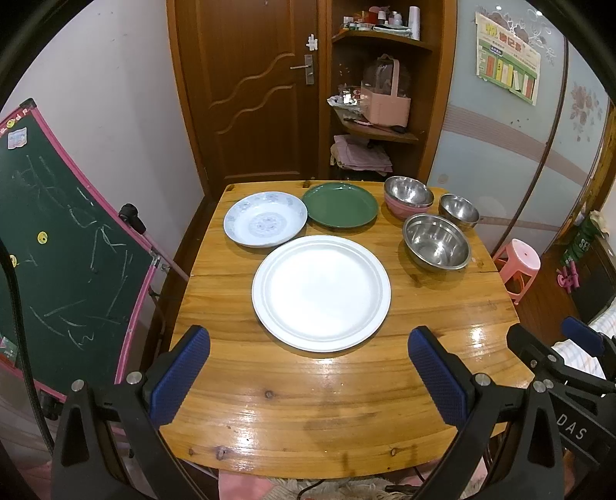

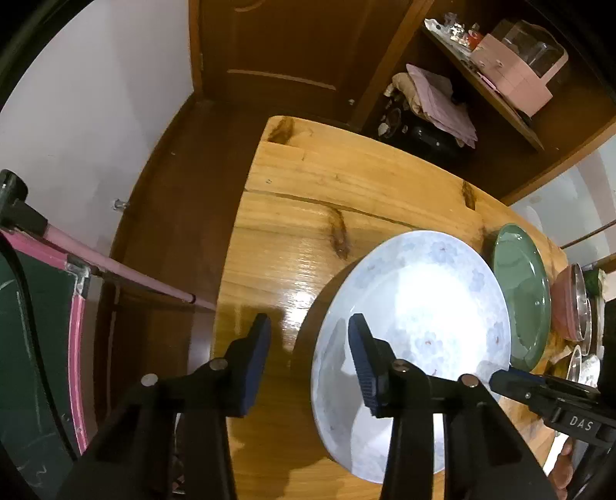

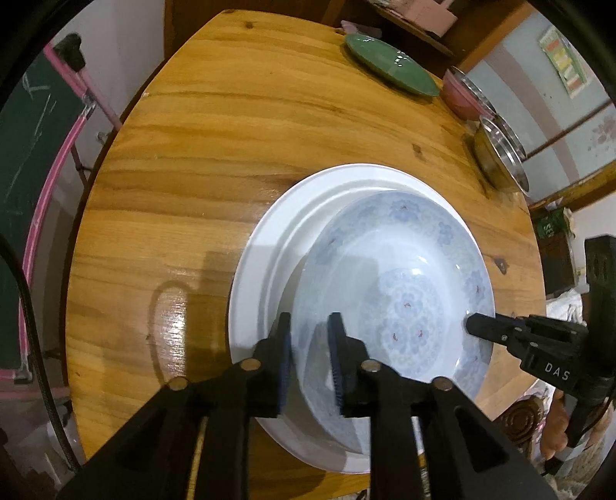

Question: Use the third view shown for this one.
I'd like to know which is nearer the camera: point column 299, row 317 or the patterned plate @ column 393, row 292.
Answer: point column 299, row 317

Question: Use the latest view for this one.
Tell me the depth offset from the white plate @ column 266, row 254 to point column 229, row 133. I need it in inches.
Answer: 1.3

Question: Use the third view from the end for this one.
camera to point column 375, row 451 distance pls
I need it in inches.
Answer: 9.0

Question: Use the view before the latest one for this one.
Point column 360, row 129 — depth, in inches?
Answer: 43.9

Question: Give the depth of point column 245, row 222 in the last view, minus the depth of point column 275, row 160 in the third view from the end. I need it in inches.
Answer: -52.9

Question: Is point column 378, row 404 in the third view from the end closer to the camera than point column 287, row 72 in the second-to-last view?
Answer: Yes.

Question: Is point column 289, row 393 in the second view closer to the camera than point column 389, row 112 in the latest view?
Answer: Yes.

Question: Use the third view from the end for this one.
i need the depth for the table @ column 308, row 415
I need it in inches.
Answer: 10.6

